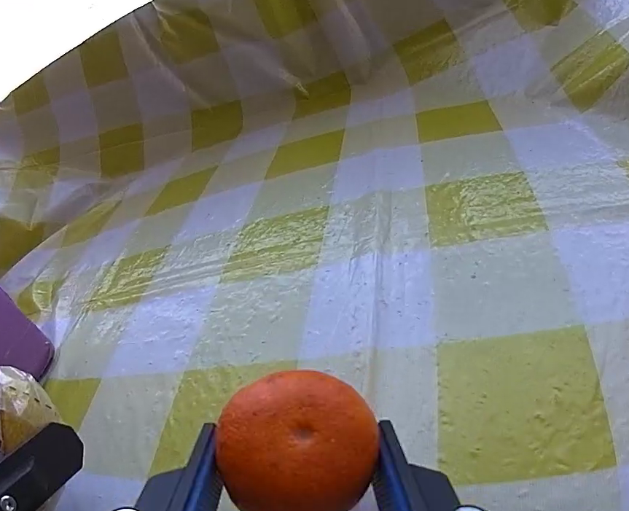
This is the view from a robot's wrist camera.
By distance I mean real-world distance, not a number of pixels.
Measured point to point, the spot at (425, 322) and the spot at (525, 76) are 9.5 in apart.
In this image, the depth of the spot at (597, 303) is roughly 5.8 in.
From the lens, the spot at (81, 135) is about 18.5 in away.
Of the spot at (502, 23) and the spot at (562, 226), the one sitting further away is the spot at (502, 23).
